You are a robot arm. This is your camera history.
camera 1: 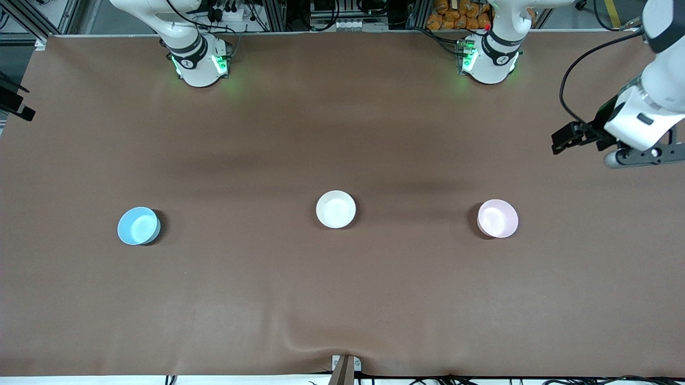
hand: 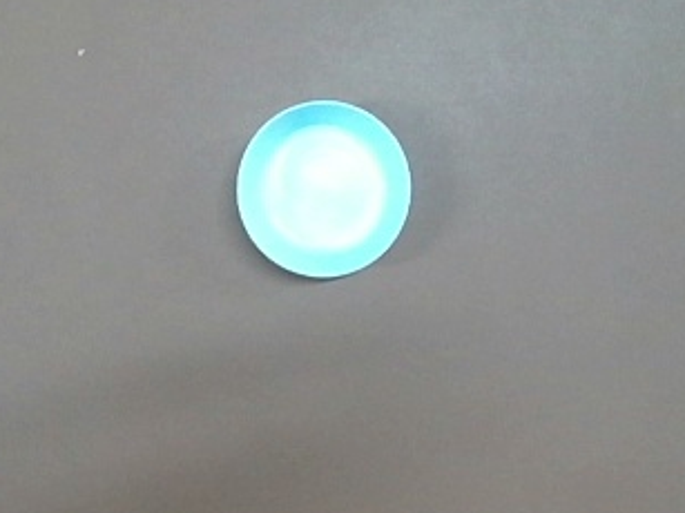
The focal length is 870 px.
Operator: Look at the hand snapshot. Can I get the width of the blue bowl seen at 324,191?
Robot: 12.3 cm or so.
